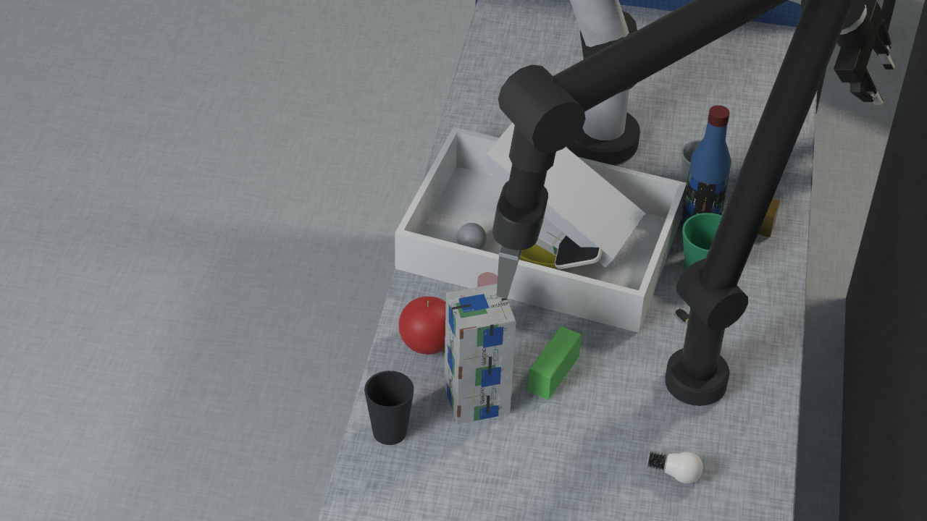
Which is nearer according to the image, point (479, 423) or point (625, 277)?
point (479, 423)

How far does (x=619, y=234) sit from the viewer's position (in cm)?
245.2

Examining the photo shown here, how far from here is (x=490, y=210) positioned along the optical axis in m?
2.601

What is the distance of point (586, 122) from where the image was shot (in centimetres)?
267.5

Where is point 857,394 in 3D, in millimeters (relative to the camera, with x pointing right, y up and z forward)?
(717, -244, 3020)

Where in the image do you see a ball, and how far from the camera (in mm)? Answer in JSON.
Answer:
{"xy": [471, 236], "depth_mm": 2501}

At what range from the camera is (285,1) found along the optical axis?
4116mm

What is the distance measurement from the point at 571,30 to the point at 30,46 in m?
1.597

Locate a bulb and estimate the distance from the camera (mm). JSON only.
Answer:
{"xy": [677, 465], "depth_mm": 2209}

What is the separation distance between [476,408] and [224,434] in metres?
0.981

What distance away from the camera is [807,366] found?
129.55 inches

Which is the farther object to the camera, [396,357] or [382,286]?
[382,286]

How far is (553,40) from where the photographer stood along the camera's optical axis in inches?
115.07

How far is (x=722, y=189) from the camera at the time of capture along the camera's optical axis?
2506 millimetres

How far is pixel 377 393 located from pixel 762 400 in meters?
0.545

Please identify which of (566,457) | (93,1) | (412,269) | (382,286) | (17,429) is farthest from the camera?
(93,1)

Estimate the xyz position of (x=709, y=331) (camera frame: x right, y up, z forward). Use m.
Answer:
(0.332, -0.096, 2.244)

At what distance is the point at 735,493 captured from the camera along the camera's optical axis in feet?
7.289

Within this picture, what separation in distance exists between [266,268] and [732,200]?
152.9 cm
